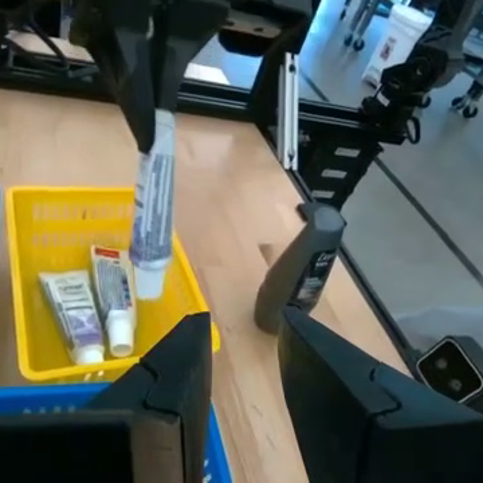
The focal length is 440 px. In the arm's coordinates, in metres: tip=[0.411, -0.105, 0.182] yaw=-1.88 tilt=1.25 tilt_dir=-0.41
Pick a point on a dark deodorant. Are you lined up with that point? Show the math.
Dark deodorant: pixel (295, 279)
Where the gripper would land if it went straight down: below the image
Offset right in the image: about 0.090 m
Offset up in the image: about 0.153 m
Image right, in the arm's axes = (cos(yaw), sin(yaw)) = (cos(-1.88), sin(-1.88)) = (-0.304, -0.953)
Image up, in the arm's axes = (-sin(yaw), cos(yaw)) = (0.953, -0.304)
Move = offset right * image right + offset up * image up = 0.090 * (-0.304, -0.953) + 0.153 * (0.953, -0.304) = (0.118, -0.132) m
New position = tip + move = (0.411, -0.105) + (0.118, -0.132) = (0.529, -0.237) m
Distance to move = sqrt(0.118^2 + (-0.132)^2) = 0.177 m
Lined up (within 0.02 m)? 0.177 >= 0.02, so no
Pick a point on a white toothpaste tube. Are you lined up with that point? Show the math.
White toothpaste tube: pixel (66, 286)
Where the gripper would land if it went straight down: below the image
Offset right in the image: about -0.066 m
Offset up in the image: about 0.152 m
Image right, in the arm's axes = (cos(yaw), sin(yaw)) = (cos(-1.88), sin(-1.88)) = (-0.304, -0.953)
Image up, in the arm's axes = (-sin(yaw), cos(yaw)) = (0.953, -0.304)
Move = offset right * image right + offset up * image up = -0.066 * (-0.304, -0.953) + 0.152 * (0.953, -0.304) = (0.165, 0.017) m
New position = tip + move = (0.411, -0.105) + (0.165, 0.017) = (0.576, -0.088) m
Distance to move = sqrt(0.165^2 + 0.017^2) = 0.166 m
Lined up (within 0.02 m)? 0.166 >= 0.02, so no
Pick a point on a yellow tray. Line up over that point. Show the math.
Yellow tray: pixel (62, 219)
Where the gripper would land if it went straight down: below the image
Offset right in the image: about -0.082 m
Offset up in the image: about 0.197 m
Image right, in the arm's axes = (cos(yaw), sin(yaw)) = (cos(-1.88), sin(-1.88)) = (-0.304, -0.953)
Image up, in the arm's axes = (-sin(yaw), cos(yaw)) = (0.953, -0.304)
Move = offset right * image right + offset up * image up = -0.082 * (-0.304, -0.953) + 0.197 * (0.953, -0.304) = (0.213, 0.018) m
New position = tip + move = (0.411, -0.105) + (0.213, 0.018) = (0.624, -0.087) m
Distance to move = sqrt(0.213^2 + 0.018^2) = 0.214 m
Lined up before moving (within 0.02 m)? 0.214 >= 0.02, so no
